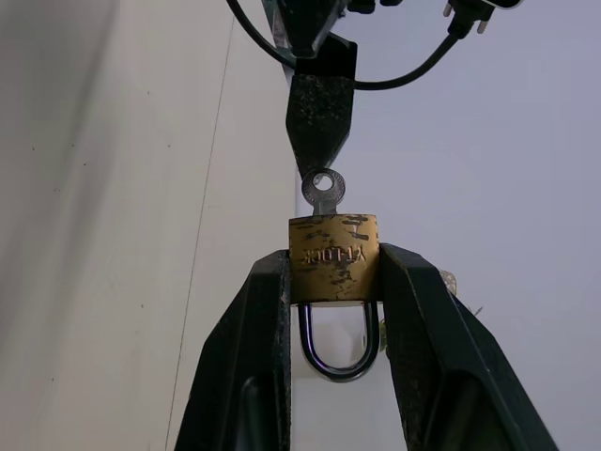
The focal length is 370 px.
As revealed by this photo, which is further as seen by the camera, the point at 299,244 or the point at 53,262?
the point at 53,262

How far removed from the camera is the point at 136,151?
0.886 ft

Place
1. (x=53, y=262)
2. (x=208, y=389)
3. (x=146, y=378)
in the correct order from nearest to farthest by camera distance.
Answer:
(x=208, y=389) < (x=53, y=262) < (x=146, y=378)

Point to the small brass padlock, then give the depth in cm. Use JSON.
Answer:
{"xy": [332, 257], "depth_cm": 9.4}

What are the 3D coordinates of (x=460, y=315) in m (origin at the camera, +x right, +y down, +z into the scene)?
(0.030, 0.017, 0.067)

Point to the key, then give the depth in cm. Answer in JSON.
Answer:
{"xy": [323, 193], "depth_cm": 11.6}

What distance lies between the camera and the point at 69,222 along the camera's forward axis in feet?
0.673

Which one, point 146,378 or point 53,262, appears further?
point 146,378

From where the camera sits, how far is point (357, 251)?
9.5 centimetres

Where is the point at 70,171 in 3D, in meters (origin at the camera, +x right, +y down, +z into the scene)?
(-0.129, -0.030, 0.210)

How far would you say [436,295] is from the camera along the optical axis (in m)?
0.071

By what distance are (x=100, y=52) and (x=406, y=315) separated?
0.855ft

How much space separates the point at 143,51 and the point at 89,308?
20.0 cm

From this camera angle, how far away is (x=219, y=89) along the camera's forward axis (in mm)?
439

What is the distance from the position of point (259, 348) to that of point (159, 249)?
0.792 feet

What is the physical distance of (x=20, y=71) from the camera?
0.609 ft

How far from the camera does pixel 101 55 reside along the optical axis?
9.55 inches

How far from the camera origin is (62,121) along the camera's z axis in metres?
0.208

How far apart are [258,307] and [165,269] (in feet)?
0.788
